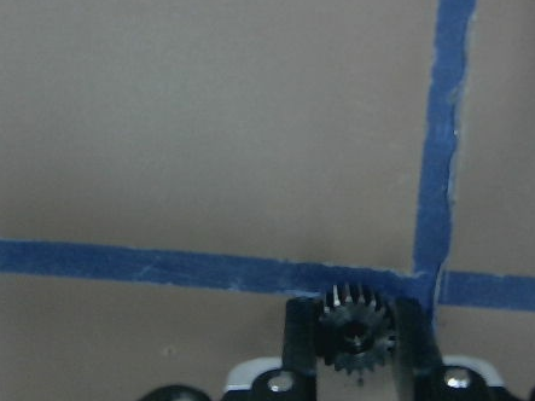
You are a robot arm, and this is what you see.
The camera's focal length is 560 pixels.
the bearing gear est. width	0.02 m
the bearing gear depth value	0.15 m
